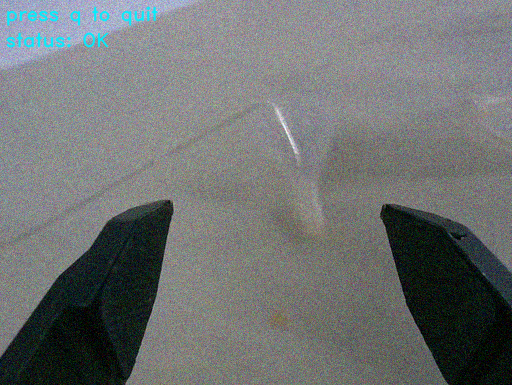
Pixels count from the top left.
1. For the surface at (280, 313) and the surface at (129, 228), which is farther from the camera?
the surface at (280, 313)
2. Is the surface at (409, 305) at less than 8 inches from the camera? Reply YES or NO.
YES
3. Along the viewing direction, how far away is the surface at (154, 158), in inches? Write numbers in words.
ten inches
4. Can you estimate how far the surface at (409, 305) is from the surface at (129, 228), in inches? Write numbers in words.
three inches
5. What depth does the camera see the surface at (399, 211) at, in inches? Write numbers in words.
four inches
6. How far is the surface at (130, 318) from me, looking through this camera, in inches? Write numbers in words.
three inches
